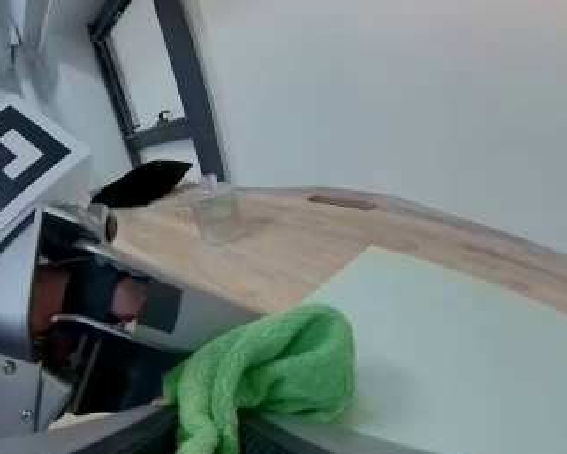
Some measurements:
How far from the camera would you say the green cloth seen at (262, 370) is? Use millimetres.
roughly 94mm

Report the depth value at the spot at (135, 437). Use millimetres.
roughly 56mm

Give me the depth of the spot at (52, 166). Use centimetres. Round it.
roughly 9cm

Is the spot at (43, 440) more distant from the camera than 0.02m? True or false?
true

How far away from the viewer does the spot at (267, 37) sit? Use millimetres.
roughly 838mm

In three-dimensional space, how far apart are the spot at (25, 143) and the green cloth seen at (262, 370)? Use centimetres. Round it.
roughly 14cm

